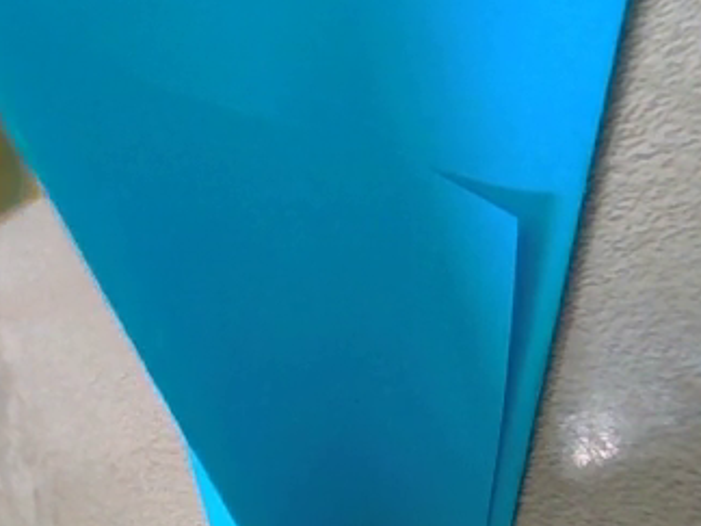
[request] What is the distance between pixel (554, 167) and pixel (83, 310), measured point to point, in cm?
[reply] 11.4
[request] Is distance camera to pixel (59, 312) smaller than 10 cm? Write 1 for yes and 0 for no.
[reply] 0
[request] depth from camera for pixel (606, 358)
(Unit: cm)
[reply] 6.8
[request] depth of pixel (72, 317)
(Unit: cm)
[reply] 16.3
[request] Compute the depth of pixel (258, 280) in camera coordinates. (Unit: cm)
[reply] 7.9
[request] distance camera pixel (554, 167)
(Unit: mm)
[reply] 68
